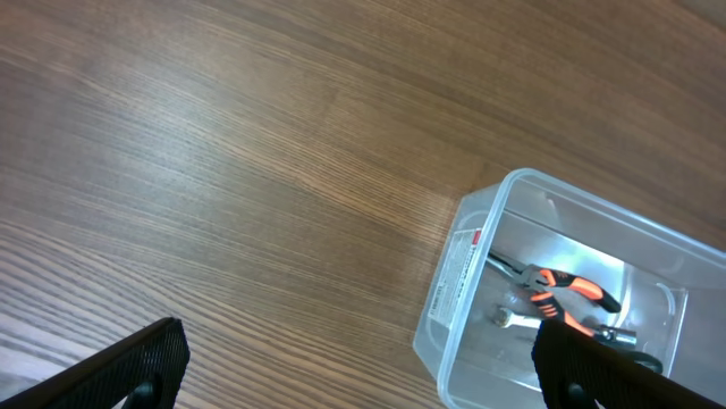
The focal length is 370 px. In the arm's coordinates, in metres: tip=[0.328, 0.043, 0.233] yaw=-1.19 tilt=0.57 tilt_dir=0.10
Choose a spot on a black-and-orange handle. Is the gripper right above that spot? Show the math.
Black-and-orange handle: at (560, 278)
Going straight down, the gripper lands at: (315, 265)
Offset right in the image ~ 0.243 m
Offset up in the image ~ -0.013 m
Image right, in the arm's axes = (cos(yaw), sin(yaw)) = (cos(-1.19), sin(-1.19)) = (0.372, -0.928)
Image up, in the arm's axes = (-sin(yaw), cos(yaw)) = (0.928, 0.372)
Move = offset right * image right + offset up * image up = 0.243 * (0.372, -0.928) + (-0.013) * (0.928, 0.372) = (0.078, -0.230) m
Goal = tip + move = (0.328, 0.043) + (0.078, -0.230) = (0.406, -0.187) m
Distance to move = sqrt(0.078**2 + (-0.230)**2) = 0.243 m
Lined up (within 0.02 m)? 0.243 >= 0.02, so no
